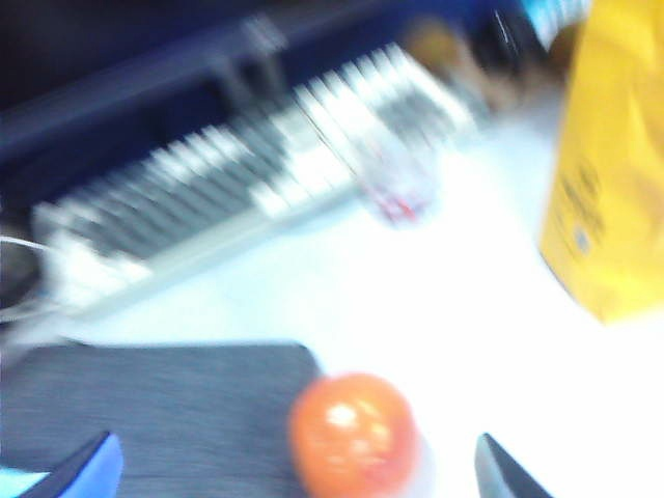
farther item, the point at (82, 111) vs the point at (533, 218) - the point at (533, 218)
the point at (123, 204) → the point at (440, 271) length - 31.6 cm
the point at (72, 271) distance to camera - 43.9 cm
